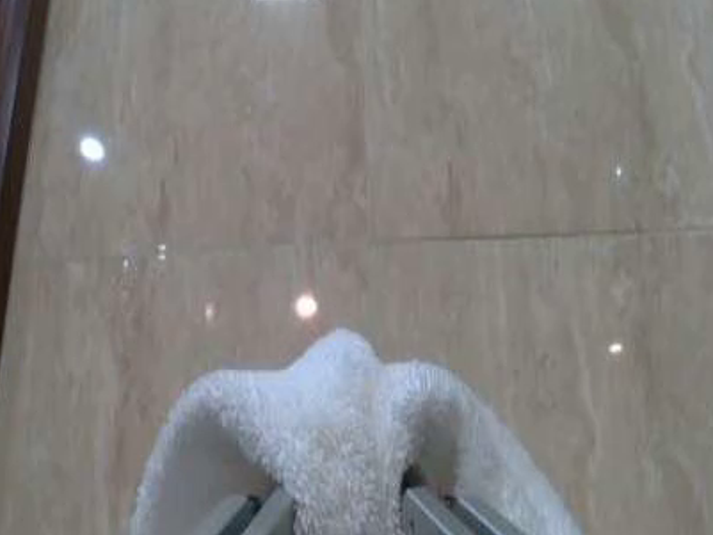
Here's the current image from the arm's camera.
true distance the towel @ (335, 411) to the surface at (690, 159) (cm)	32.4
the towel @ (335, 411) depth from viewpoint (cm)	17.9
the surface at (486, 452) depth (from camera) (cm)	18.6
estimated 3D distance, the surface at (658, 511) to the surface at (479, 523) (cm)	23.0
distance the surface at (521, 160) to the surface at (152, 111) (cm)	26.3
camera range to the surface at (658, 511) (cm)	33.1
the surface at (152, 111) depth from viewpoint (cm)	41.5
